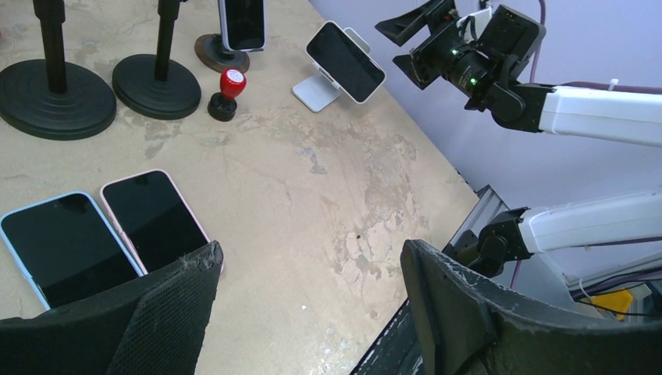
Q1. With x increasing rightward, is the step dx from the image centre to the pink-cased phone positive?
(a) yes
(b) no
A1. (b)

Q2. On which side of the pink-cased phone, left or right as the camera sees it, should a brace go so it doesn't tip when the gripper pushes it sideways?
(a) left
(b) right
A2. (a)

